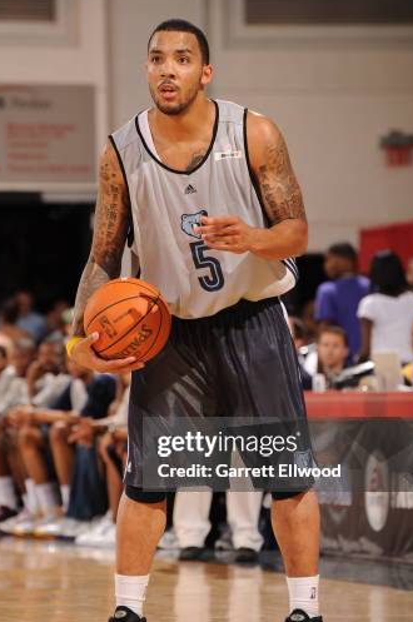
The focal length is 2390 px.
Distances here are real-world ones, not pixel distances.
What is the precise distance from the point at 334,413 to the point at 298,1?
13.6 m

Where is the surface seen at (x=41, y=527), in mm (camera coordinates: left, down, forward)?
(1163, 1530, 16863)

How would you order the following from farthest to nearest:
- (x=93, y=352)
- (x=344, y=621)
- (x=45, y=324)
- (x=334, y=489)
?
(x=45, y=324), (x=334, y=489), (x=344, y=621), (x=93, y=352)

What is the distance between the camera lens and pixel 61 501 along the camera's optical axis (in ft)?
58.6

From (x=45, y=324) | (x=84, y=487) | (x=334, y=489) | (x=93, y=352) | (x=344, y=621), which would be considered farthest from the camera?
(x=45, y=324)

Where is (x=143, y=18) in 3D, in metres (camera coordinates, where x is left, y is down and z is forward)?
(0.65, -3.02, 24.64)

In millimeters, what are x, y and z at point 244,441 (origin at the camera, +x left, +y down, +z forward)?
(-115, 394, 7218)

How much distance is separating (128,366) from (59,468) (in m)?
10.1

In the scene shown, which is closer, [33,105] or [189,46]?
[189,46]

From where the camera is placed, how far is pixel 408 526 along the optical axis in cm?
1223

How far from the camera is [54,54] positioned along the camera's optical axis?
82.0 ft

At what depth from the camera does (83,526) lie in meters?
16.2

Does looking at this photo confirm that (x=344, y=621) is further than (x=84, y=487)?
No

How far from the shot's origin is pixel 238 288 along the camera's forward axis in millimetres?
7260

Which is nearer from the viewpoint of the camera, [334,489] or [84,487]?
[334,489]

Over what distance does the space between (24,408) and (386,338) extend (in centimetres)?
347

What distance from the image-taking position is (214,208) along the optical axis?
7.17 m

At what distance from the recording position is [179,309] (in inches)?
287

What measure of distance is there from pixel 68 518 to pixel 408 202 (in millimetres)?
10060

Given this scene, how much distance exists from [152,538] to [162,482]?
174mm

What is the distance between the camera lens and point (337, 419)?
41.2 feet

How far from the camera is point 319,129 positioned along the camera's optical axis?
84.2ft

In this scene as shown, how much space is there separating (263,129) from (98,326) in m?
0.79
